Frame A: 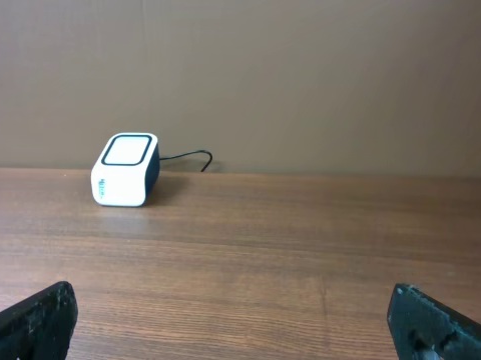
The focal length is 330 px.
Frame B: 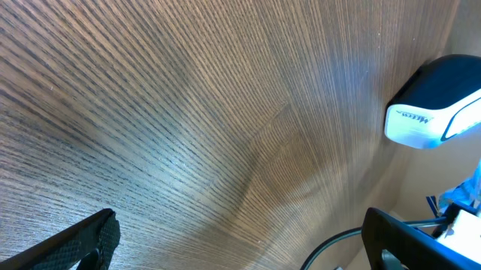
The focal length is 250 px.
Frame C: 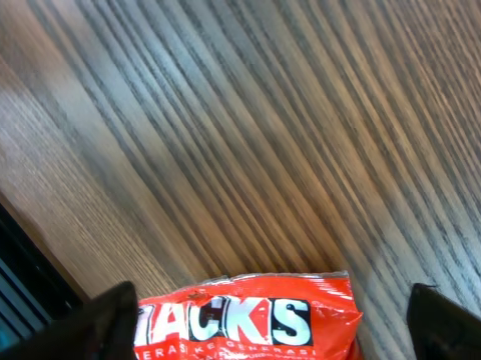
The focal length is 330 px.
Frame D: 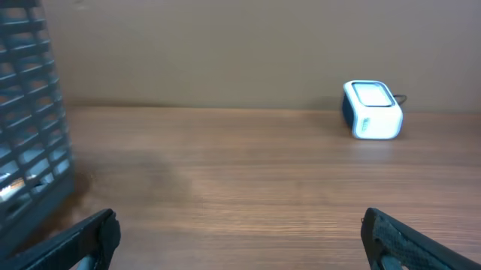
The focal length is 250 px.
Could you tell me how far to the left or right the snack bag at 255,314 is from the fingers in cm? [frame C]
Left by 0.6 centimeters.
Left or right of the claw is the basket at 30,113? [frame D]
Left.
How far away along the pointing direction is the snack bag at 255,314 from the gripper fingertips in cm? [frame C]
Approximately 1.6 centimeters.
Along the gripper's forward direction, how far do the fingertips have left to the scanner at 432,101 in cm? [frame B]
Approximately 19.2 centimeters.
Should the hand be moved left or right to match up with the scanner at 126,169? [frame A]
Left.
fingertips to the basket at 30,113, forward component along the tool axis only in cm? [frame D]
Approximately 17.5 centimeters.
